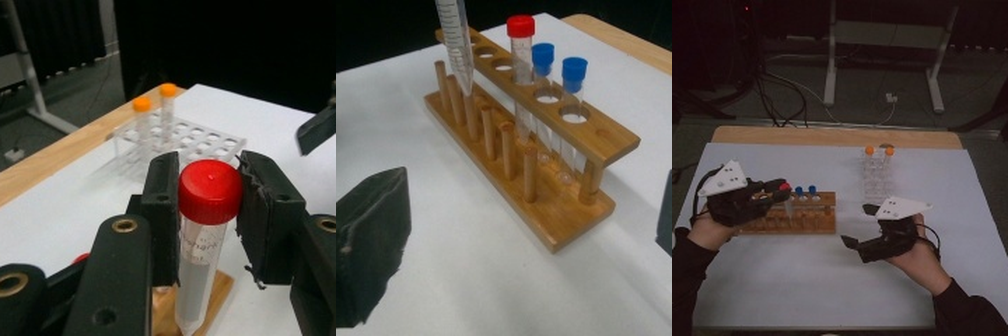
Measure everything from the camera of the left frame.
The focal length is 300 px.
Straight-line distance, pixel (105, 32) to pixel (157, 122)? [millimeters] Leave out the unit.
2548

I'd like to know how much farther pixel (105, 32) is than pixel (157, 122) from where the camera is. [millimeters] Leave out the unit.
2233

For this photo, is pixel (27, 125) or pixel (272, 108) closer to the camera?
pixel (272, 108)

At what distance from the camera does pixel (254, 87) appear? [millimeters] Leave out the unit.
1157

